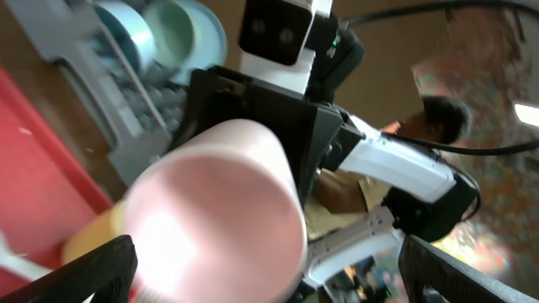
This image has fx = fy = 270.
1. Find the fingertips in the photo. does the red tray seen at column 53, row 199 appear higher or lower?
higher
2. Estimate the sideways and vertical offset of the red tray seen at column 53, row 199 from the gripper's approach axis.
left 9.5 inches, then down 4.3 inches
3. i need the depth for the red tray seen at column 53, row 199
approximately 11.9 inches
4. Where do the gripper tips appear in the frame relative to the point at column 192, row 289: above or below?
above
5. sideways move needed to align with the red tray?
left 9.5 inches
